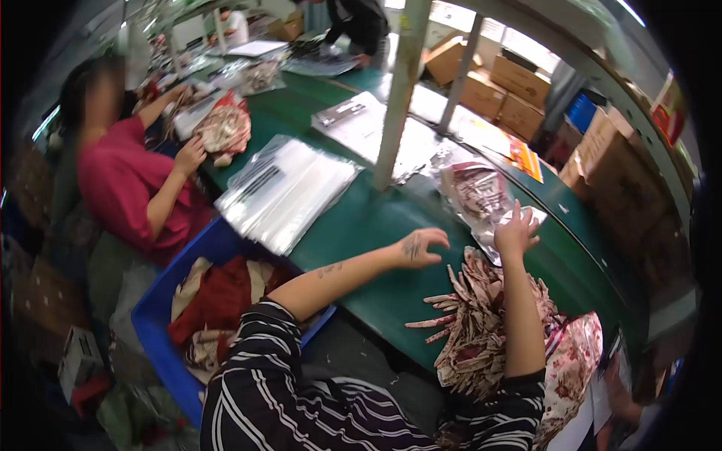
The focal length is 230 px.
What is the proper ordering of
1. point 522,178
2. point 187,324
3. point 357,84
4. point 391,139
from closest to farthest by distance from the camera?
point 391,139 → point 187,324 → point 522,178 → point 357,84

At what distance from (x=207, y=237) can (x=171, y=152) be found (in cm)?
60.1

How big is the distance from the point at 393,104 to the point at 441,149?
1.453ft

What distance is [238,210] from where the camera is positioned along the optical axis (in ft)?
1.857

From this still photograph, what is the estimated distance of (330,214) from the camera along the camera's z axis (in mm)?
610

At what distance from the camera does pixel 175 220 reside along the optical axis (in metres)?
0.592

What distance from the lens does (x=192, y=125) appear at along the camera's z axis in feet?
2.406

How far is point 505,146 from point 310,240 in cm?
93.2

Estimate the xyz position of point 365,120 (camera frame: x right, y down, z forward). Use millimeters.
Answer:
(39, -405, 780)

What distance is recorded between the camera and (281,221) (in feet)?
1.832

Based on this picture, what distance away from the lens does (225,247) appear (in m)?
0.822

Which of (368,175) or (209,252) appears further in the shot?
(209,252)

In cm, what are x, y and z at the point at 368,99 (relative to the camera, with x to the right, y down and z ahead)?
(5.7, -53.9, 83.9)

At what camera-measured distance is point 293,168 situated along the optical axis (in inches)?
25.09

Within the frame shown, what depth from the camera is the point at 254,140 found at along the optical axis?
789 mm

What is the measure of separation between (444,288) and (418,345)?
0.497 ft

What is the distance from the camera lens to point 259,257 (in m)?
0.860

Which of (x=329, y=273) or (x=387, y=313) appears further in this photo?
(x=387, y=313)

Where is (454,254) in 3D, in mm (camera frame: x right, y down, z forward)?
(258, 61, 563)

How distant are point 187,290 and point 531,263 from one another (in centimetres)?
114.9

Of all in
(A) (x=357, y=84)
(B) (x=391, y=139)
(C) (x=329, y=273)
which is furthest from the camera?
(A) (x=357, y=84)

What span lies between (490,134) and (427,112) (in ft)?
1.047

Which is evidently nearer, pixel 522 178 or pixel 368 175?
pixel 368 175
